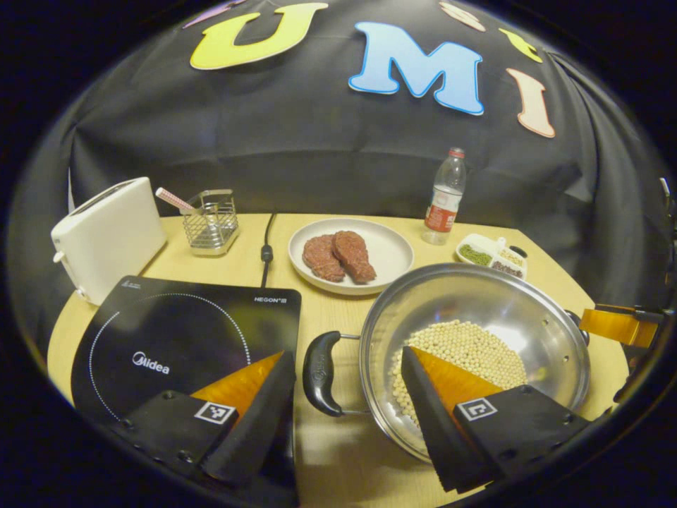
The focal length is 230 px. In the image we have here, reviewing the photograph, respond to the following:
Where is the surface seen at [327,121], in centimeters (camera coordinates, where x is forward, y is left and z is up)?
(42.5, 2.6, 34.0)

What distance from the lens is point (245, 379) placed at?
101 millimetres

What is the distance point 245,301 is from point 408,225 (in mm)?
435

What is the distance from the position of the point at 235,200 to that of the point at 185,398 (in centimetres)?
53.7

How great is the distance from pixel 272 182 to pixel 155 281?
1.206 feet

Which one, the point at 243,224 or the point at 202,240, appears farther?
the point at 243,224

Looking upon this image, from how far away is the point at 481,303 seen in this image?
24.7 cm

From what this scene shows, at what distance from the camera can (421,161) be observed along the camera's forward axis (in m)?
0.491

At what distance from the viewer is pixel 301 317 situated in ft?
0.930

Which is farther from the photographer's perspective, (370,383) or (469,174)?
(469,174)

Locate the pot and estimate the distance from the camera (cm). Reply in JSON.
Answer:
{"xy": [490, 310], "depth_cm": 24.2}

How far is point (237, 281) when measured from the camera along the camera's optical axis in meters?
0.330

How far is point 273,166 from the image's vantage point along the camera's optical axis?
1.555 feet

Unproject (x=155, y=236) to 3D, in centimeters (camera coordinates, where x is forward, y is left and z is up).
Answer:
(34.5, 37.1, 4.3)

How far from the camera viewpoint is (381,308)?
19.0cm

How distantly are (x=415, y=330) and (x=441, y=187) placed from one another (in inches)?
13.04

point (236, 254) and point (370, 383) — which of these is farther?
point (236, 254)

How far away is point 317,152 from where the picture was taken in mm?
467
